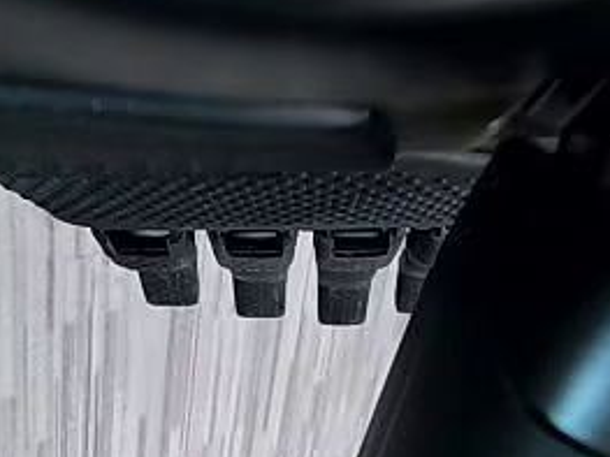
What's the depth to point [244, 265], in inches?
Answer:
Around 6.3 in.
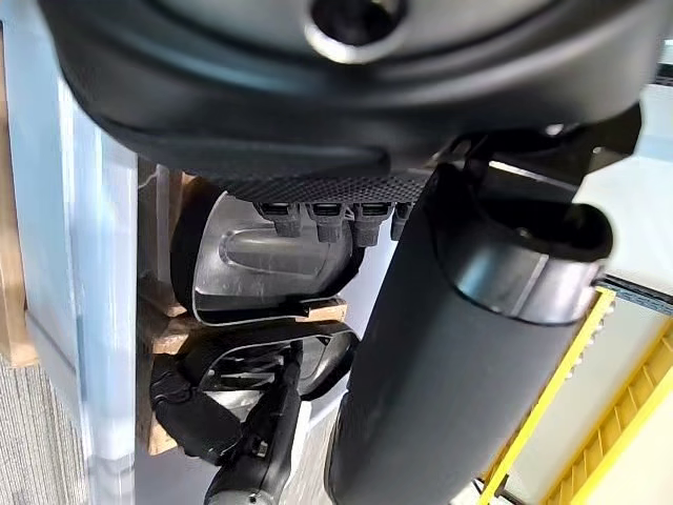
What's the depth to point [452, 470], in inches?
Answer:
Around 2.7 in.
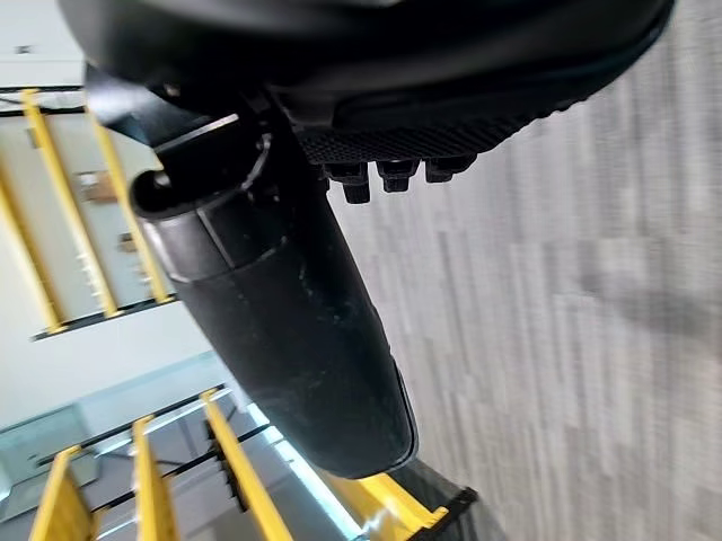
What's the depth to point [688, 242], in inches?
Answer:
Around 19.6 in.
